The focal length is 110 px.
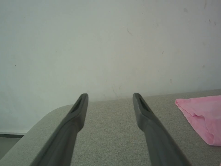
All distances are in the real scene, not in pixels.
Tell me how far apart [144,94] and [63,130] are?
0.503m

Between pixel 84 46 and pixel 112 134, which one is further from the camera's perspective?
pixel 84 46

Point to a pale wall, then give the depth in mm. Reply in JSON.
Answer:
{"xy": [106, 46], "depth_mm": 457}

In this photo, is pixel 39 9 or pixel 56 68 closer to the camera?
pixel 39 9

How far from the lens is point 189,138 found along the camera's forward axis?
206 millimetres

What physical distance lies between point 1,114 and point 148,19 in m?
1.063

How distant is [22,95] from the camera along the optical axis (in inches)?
25.86

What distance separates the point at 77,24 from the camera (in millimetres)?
441

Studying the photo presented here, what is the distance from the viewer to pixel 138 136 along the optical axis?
0.799 feet

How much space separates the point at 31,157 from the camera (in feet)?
0.920

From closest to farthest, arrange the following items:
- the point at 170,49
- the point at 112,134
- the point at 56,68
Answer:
the point at 112,134, the point at 170,49, the point at 56,68

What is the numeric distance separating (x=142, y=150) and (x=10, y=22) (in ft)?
2.231

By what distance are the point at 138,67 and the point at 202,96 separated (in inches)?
9.55

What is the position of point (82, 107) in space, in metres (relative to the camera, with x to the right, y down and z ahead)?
(-0.021, 0.019, 0.087)

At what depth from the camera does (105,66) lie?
49.9 centimetres

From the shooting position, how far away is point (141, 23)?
0.394 meters

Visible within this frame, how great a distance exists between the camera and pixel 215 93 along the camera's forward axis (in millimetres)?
309

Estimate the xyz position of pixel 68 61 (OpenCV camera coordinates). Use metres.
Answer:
(-0.193, -0.097, 0.519)
